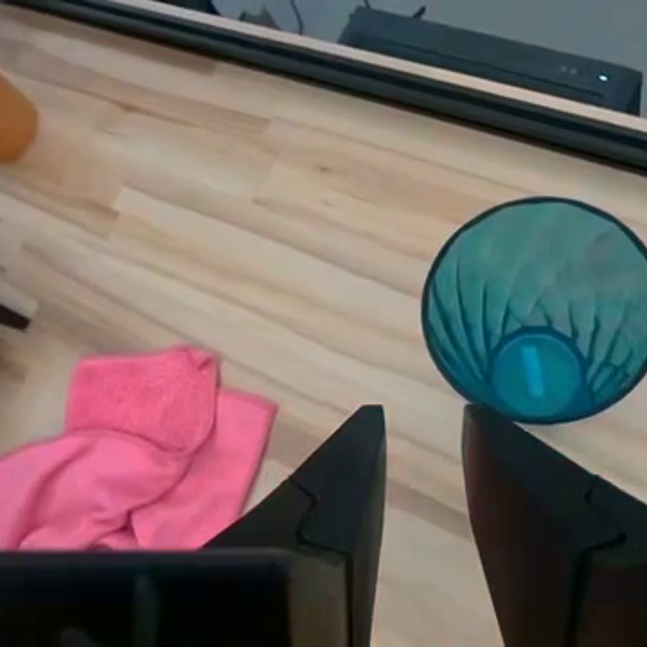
**Question:** Is the end effector's horizontal position to the left of the pink cloth at (139,482)?
**Answer:** no

**Question:** Seen in the photo, is the pink cloth at (139,482) positioned left or right of the teal tumbler?
**Answer:** left

**Question:** In image coordinates, must the teal tumbler move up or down to reach the pink cloth at (139,482)?
**Answer:** down

